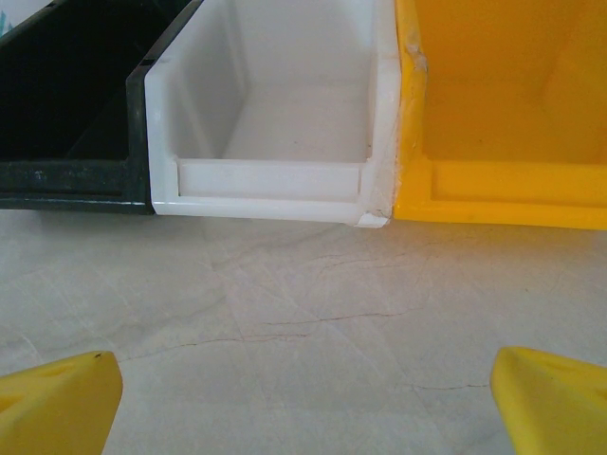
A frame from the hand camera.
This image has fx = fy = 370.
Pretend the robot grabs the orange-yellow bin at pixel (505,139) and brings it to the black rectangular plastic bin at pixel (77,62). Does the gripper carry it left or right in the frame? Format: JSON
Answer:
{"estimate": "left"}
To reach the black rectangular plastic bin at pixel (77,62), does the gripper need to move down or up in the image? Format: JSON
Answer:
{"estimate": "up"}
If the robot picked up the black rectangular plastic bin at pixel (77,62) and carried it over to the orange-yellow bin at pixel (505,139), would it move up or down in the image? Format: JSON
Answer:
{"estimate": "down"}
